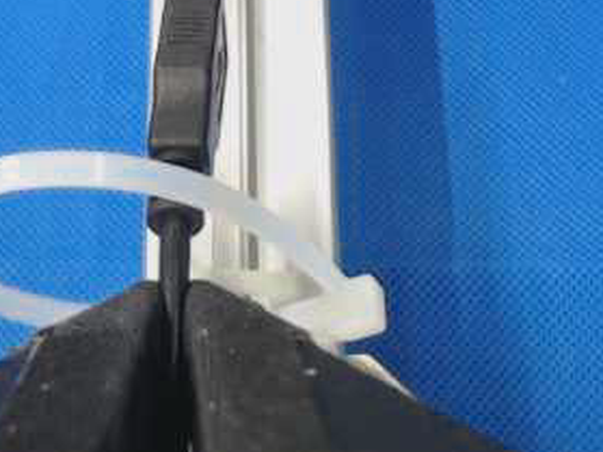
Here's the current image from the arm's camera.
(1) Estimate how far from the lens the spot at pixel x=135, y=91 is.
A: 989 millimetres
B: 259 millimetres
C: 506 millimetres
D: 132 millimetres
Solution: B
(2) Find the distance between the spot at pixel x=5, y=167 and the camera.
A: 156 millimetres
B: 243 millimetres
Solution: A
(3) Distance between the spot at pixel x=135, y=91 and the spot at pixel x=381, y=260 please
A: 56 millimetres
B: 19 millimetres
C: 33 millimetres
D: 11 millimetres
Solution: A
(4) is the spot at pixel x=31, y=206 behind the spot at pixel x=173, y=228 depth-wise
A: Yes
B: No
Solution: A
